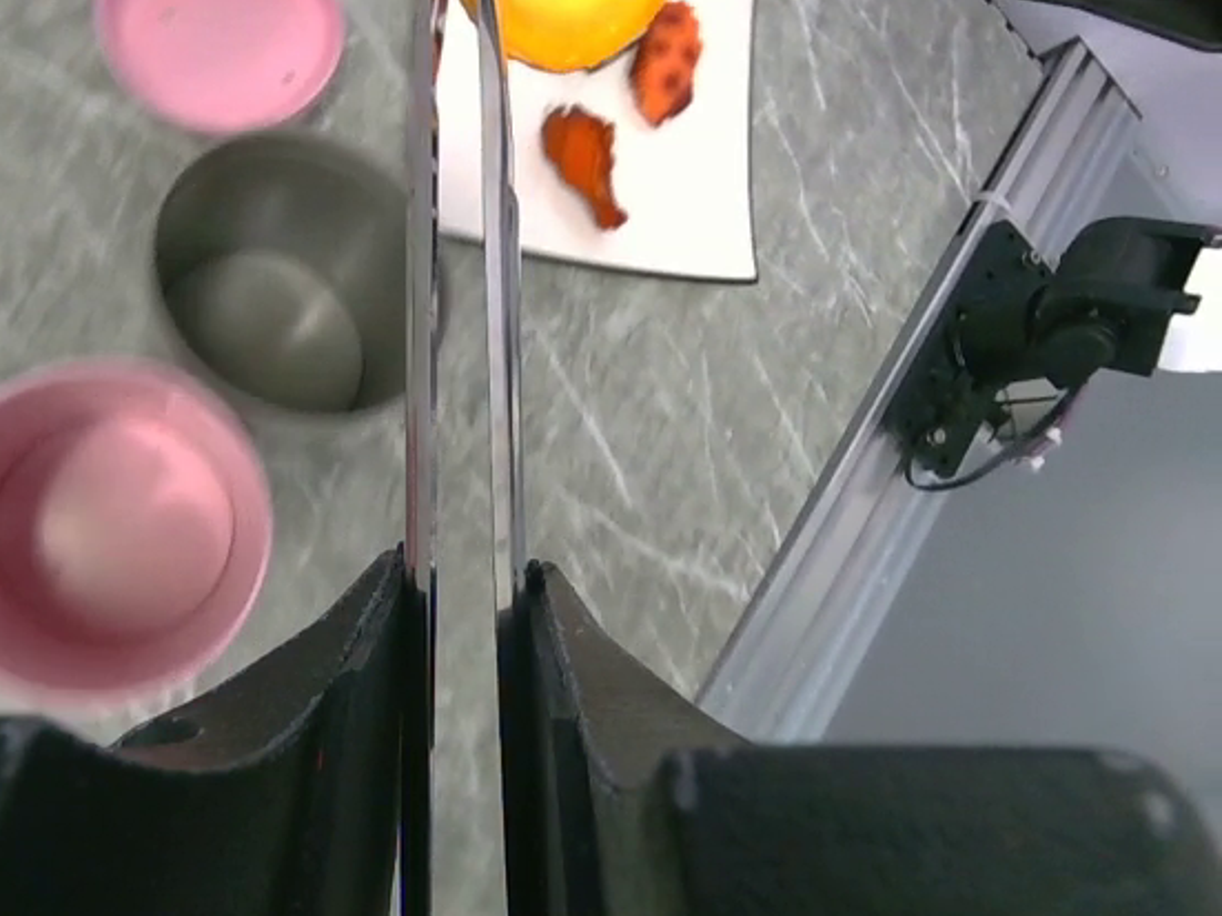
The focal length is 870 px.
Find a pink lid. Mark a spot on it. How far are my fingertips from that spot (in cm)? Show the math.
Where the fingertips would meet: pixel (474, 577), depth ≈ 14.9 cm
Pink lid: pixel (218, 25), depth ≈ 43.2 cm
Ahead = object depth − fingertip depth = 43.2 − 14.9 = 28.3 cm
Right of the fingertips ≈ -14.0 cm
Down from the fingertips ≈ -24.2 cm
Total distance = √(ahead² + right² + down²) = √(28.3² + (-14.0)² + (-24.2)²) = 39.8 cm
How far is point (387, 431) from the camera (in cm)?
46.1
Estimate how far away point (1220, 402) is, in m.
0.733
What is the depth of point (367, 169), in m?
0.314
